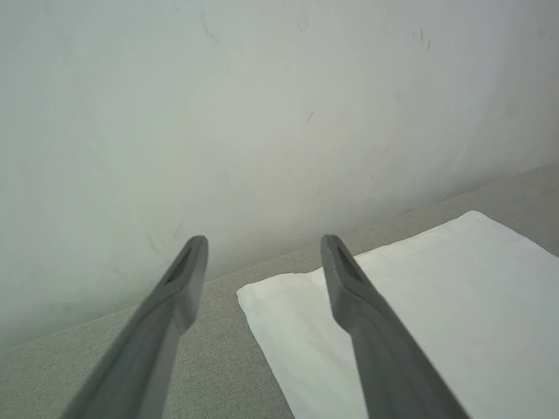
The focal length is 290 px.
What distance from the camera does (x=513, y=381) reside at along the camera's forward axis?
22.7 cm

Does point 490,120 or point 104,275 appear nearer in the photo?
point 104,275

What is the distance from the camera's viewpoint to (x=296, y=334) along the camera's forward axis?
266 mm

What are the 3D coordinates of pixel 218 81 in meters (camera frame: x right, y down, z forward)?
(-0.062, -0.131, 0.286)

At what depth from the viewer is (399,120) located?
0.416m

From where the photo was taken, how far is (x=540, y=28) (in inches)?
16.07

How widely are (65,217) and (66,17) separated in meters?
0.207

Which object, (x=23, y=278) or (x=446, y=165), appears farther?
(x=446, y=165)

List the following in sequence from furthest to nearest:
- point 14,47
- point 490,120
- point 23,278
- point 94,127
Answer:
point 490,120 → point 23,278 → point 94,127 → point 14,47

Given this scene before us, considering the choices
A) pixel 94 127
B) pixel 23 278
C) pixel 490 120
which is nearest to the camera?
pixel 94 127

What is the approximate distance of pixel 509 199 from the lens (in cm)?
44.2

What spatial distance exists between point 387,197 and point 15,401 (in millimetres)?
544

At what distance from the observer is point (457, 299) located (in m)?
0.294

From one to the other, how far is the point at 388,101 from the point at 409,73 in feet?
0.139

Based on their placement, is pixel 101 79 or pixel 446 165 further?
pixel 446 165

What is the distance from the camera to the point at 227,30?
261 mm

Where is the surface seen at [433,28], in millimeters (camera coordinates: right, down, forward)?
(189, -222, 341)

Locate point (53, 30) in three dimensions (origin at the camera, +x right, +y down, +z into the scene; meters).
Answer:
(-0.180, -0.143, 0.213)

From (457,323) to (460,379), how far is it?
55 mm

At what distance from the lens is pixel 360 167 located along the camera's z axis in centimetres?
44.5

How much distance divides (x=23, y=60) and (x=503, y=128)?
0.703m

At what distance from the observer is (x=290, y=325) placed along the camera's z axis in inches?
10.77

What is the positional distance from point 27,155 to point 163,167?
12.6 cm
